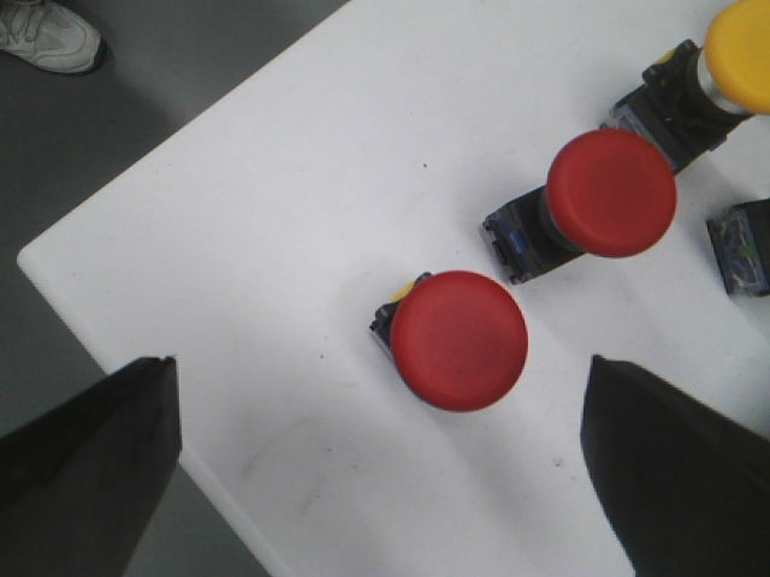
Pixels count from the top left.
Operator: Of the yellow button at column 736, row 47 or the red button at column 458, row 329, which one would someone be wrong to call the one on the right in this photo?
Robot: the red button
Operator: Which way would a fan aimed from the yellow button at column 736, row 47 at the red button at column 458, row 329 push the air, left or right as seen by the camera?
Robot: left
